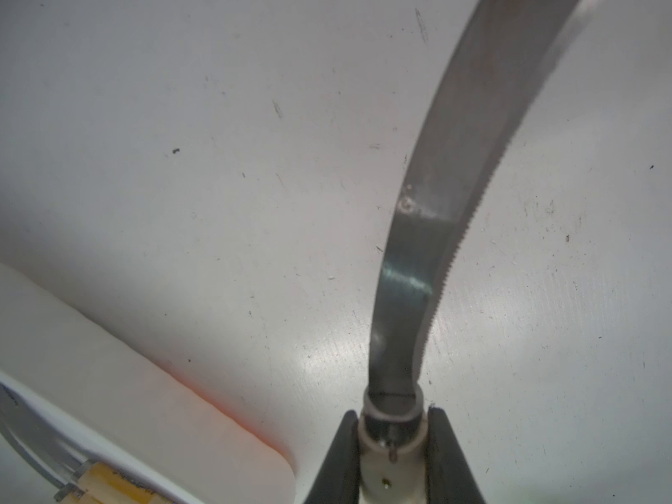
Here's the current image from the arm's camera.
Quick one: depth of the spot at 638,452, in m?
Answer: 0.182 m
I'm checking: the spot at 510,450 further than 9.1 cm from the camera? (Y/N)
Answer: Y
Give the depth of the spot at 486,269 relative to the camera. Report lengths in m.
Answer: 0.180 m
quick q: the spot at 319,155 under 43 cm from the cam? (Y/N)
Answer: Y
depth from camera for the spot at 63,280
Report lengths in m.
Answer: 0.245 m
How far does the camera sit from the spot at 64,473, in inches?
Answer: 12.2 in
